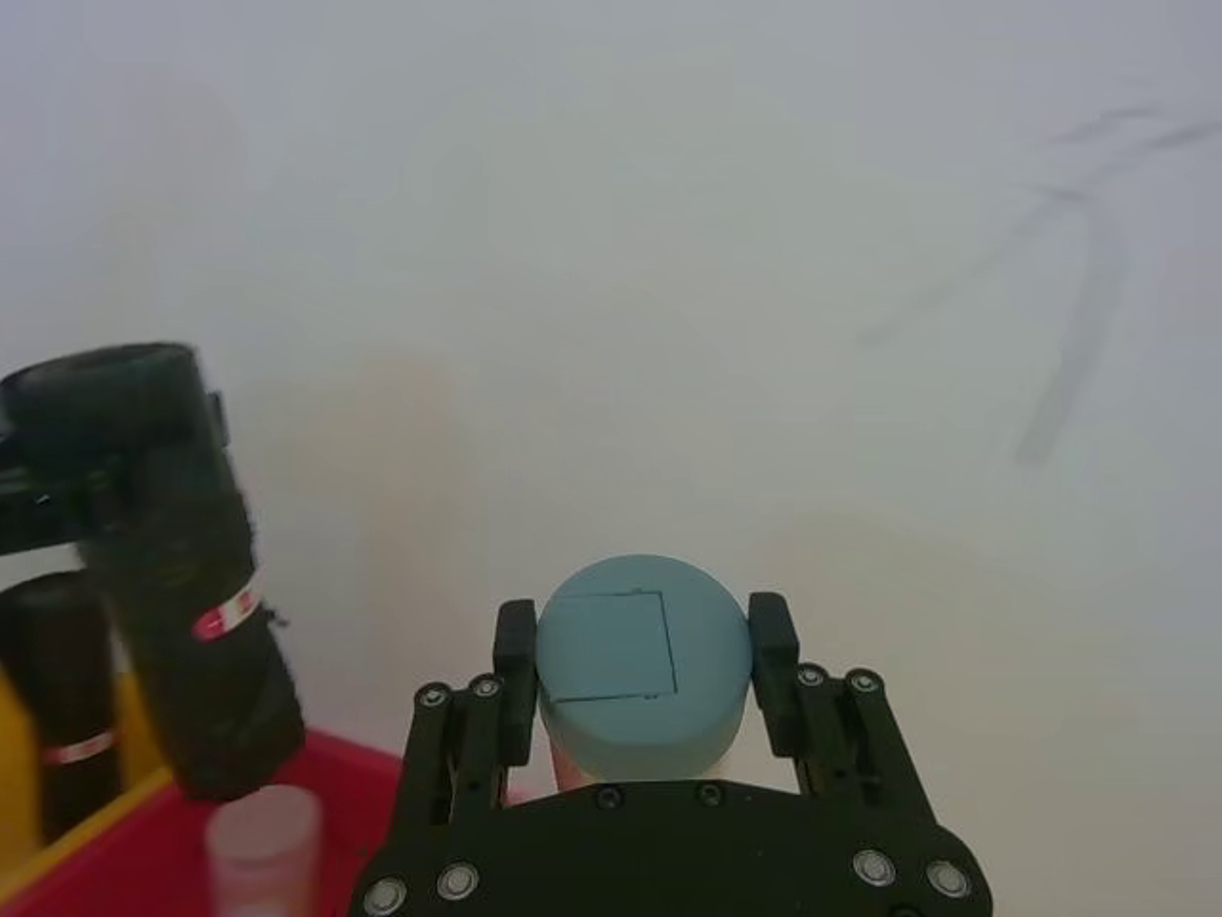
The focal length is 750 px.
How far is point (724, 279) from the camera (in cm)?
34.1
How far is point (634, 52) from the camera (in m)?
0.334
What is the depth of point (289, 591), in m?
0.448
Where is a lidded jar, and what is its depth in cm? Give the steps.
Location: (640, 673)
Edges: (539, 667), (751, 667)
Apparent size = 751 − 539 = 212 px
Real size ≈ 4.4 cm
Distance = focal length × real size ÷ apparent size = 750 × 4.4 ÷ 212 = 15.6 cm
